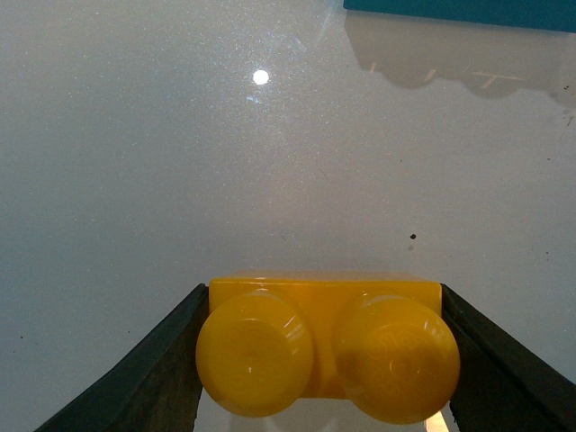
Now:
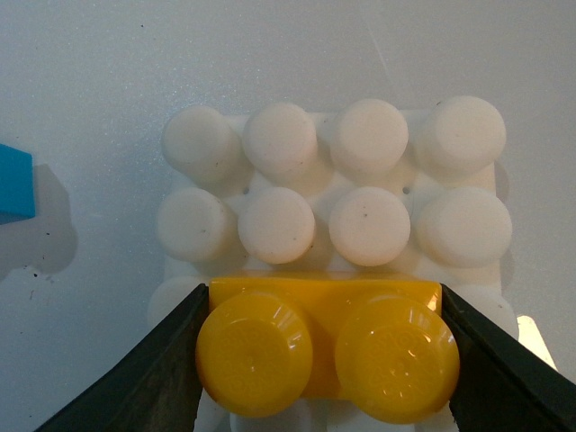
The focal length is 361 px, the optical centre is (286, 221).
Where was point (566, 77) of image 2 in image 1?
out of view
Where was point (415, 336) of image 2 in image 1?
moved
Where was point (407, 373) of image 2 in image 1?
moved
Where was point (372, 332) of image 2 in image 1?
moved
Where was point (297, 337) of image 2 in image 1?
moved
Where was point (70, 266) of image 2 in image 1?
out of view
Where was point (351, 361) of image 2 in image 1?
moved
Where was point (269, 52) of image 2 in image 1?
out of view
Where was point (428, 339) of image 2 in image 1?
moved
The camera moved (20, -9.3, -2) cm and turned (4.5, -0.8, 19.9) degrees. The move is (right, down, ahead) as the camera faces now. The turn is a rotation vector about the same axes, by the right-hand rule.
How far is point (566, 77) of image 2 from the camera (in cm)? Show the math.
Same point in image 1: out of view, so can't triangulate
Depth by eye ≈ 13.9 cm
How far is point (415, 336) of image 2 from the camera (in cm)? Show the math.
Same point in image 1: it moved, so can't triangulate
Depth by eye ≈ 7.3 cm
